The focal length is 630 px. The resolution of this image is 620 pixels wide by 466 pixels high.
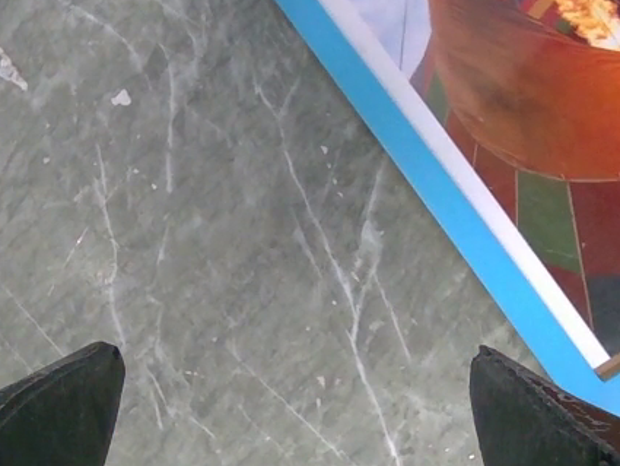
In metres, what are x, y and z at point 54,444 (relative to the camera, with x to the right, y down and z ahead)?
(-0.045, 0.038, 0.109)

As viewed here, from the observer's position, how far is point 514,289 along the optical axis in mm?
357

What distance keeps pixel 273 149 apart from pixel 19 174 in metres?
0.17

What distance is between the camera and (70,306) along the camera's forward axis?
1.328 ft

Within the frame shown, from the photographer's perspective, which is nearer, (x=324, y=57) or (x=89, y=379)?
(x=89, y=379)

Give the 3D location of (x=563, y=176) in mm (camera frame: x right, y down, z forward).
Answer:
(141, -31, 349)

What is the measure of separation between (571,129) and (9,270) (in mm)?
355

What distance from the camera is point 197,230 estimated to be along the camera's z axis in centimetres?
40.4

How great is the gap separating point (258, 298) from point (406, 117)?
14.2cm

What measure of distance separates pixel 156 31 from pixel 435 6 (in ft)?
0.58

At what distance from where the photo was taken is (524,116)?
359 millimetres

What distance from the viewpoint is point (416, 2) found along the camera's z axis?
0.38 m

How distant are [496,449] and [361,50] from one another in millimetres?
304

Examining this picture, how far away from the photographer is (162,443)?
0.39 metres

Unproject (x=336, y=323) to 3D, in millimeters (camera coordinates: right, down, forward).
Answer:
(16, 57, 389)

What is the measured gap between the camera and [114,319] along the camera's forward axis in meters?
0.40

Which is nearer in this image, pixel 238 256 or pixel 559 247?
pixel 559 247

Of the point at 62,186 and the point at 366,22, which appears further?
the point at 62,186

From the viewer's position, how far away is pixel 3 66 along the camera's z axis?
427 mm

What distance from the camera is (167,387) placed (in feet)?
1.29

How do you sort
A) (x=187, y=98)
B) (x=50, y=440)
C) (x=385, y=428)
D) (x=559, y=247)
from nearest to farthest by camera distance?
(x=50, y=440), (x=559, y=247), (x=385, y=428), (x=187, y=98)

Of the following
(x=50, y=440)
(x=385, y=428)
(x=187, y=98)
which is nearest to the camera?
(x=50, y=440)

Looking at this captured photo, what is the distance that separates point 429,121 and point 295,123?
0.09m
